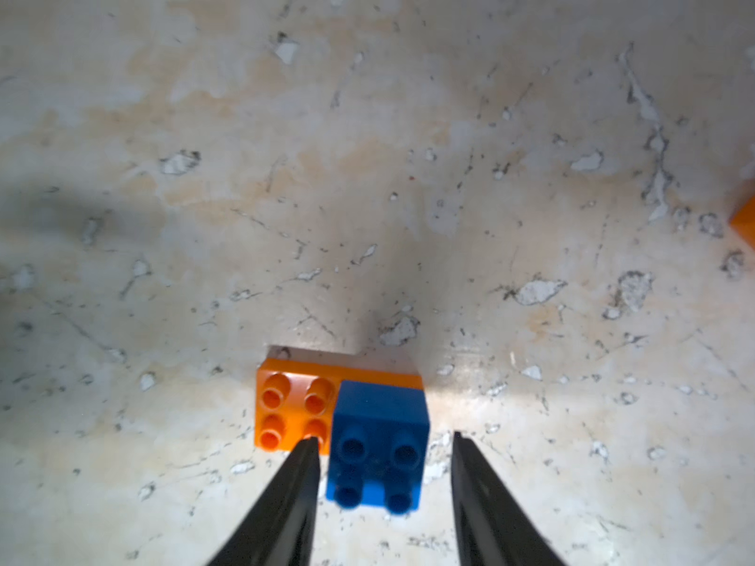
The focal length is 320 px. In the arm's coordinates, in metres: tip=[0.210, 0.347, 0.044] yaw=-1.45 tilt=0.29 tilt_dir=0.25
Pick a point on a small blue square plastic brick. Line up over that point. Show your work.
Small blue square plastic brick: pixel (379, 426)
Where the gripper would land: (373, 458)
Gap right in the image ≈ 0.001 m
Gap up in the image ≈ 0.011 m
Image right, in the arm's axes = (cos(yaw), sin(yaw)) = (cos(-1.45), sin(-1.45)) = (0.121, -0.993)
Image up, in the arm's axes = (-sin(yaw), cos(yaw)) = (0.993, 0.121)
Move = gap right × image right + gap up × image up = 0.001 × (0.121, -0.993) + 0.011 × (0.993, 0.121) = (0.011, 0.000) m
New position = tip + move = (0.210, 0.347) + (0.011, 0.000) = (0.221, 0.347) m
Length of the move = √(0.011² + 0.000²) = 0.011 m
Lined up to begin with (within 0.02 m)? 0.011 < 0.02, so yes
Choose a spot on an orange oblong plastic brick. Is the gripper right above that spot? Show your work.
Orange oblong plastic brick: pixel (290, 407)
Where the gripper would land: (373, 458)
Gap right in the image ≈ -0.031 m
Gap up in the image ≈ 0.004 m
Image right, in the arm's axes = (cos(yaw), sin(yaw)) = (cos(-1.45), sin(-1.45)) = (0.121, -0.993)
Image up, in the arm's axes = (-sin(yaw), cos(yaw)) = (0.993, 0.121)
Move = gap right × image right + gap up × image up = -0.031 × (0.121, -0.993) + 0.004 × (0.993, 0.121) = (0.000, 0.031) m
New position = tip + move = (0.210, 0.347) + (0.000, 0.031) = (0.210, 0.378) m
Length of the move = √(0.000² + 0.031²) = 0.031 m
Lined up (within 0.02 m)? 0.031 ≥ 0.02, so no
